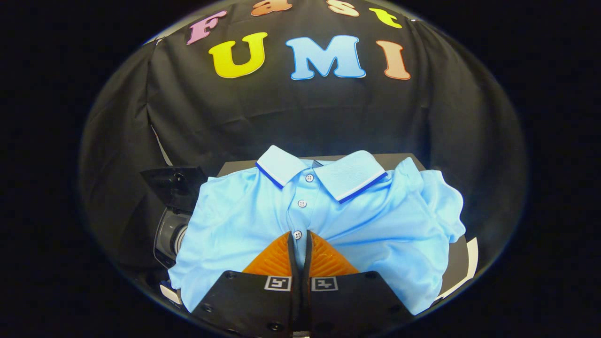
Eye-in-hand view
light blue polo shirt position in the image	375,220
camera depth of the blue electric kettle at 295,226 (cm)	Not in view
